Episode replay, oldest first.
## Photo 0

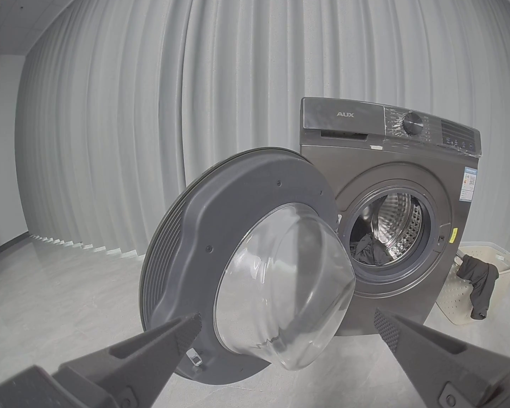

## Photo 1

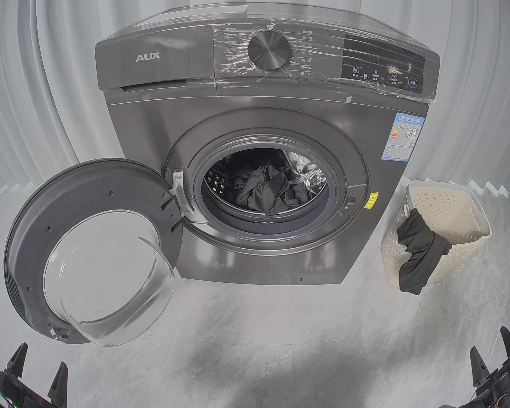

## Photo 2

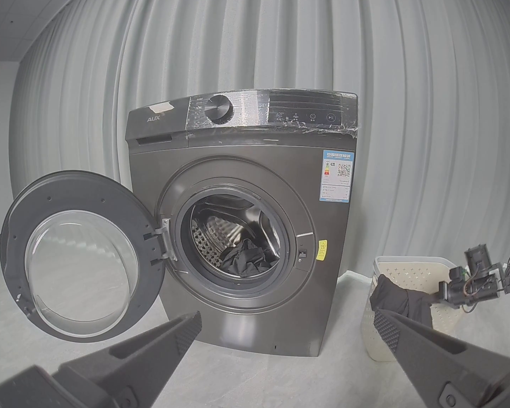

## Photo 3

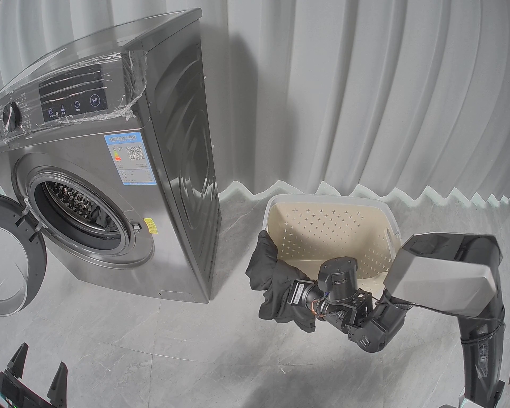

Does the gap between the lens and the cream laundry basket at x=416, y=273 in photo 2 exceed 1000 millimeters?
No.

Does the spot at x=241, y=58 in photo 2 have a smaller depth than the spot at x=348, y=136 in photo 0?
No.

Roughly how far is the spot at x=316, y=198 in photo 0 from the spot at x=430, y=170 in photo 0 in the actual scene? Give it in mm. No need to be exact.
388

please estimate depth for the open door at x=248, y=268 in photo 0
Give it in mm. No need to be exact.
221

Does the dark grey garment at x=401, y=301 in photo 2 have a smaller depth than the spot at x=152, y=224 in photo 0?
Yes.

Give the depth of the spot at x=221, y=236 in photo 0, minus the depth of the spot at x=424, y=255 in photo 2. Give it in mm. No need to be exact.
-628

